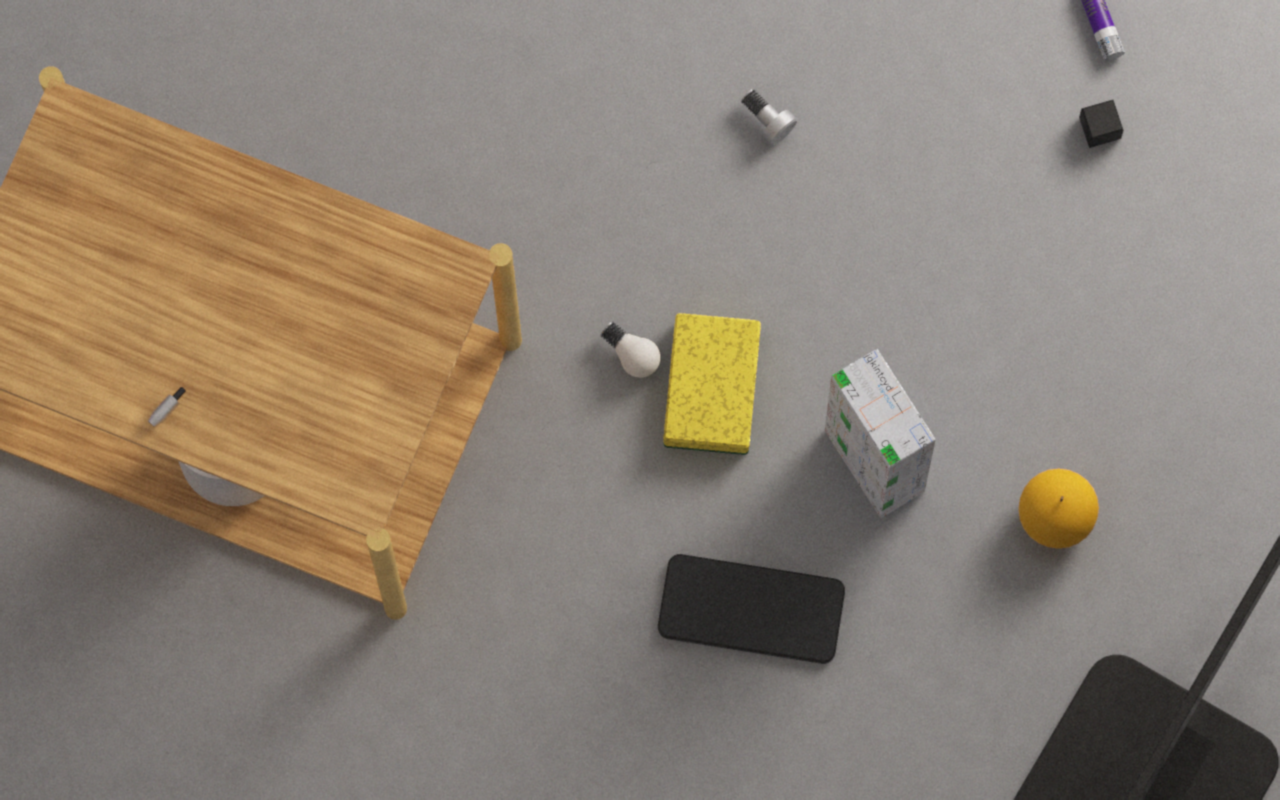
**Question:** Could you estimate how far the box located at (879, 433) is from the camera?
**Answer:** 4.02 m

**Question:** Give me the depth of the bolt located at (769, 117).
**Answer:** 4.25 m

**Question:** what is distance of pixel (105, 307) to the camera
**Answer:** 3.97 m

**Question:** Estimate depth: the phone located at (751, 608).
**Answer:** 4.17 m

